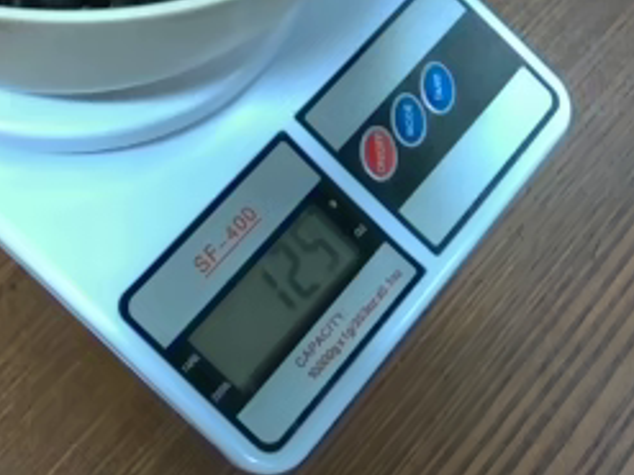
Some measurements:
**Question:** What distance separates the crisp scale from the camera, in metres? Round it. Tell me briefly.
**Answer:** About 0.22 meters from the camera.

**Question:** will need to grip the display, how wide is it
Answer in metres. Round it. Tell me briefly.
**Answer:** Looks like 0.02 meters.

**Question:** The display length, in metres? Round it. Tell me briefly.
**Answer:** Estimated 0.05 meters.

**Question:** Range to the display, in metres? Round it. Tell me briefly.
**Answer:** 0.22 meters or so.

